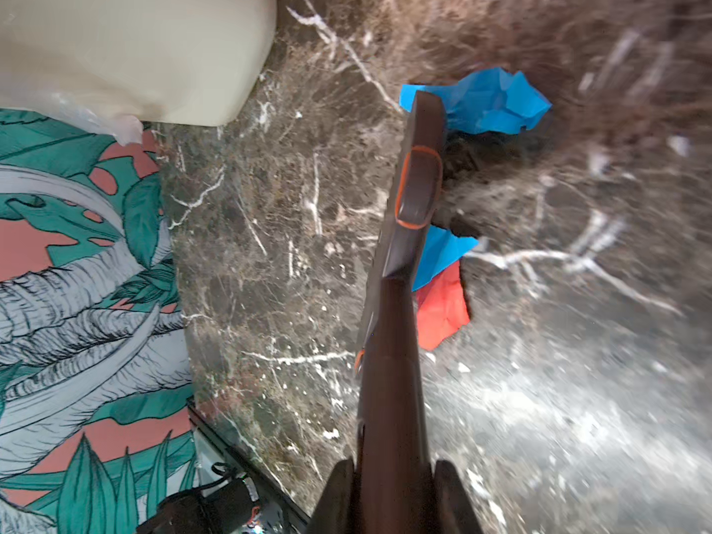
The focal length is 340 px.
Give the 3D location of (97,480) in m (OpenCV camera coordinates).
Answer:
(-0.495, 0.388, 0.684)

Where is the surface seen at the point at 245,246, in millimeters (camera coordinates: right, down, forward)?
(-141, -24, 459)

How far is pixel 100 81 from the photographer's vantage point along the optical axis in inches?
11.70

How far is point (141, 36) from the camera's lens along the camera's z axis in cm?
29.0

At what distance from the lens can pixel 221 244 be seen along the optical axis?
516 mm

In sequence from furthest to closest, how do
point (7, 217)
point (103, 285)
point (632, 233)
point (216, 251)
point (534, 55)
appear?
point (103, 285), point (7, 217), point (216, 251), point (534, 55), point (632, 233)

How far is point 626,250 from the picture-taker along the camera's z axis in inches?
6.00

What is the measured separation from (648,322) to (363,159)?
0.217 meters

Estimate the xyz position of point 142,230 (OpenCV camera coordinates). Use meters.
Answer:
(-0.416, -0.066, 0.719)

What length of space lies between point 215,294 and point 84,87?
12.57 inches

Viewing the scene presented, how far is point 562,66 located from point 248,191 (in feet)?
1.164

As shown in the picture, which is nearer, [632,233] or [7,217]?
[632,233]

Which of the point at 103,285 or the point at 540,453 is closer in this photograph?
the point at 540,453

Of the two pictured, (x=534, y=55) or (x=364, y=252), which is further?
(x=364, y=252)

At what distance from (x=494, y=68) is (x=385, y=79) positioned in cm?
8.7

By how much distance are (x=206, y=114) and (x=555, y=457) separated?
436 mm

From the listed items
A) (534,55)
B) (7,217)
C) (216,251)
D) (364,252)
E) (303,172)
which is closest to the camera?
(534,55)

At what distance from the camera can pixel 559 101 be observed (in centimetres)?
16.9

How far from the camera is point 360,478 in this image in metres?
0.080

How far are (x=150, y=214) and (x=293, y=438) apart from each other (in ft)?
1.752

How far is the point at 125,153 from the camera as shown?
0.698 meters

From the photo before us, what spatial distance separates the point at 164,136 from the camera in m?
0.628

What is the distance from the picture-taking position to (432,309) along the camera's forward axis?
241 mm
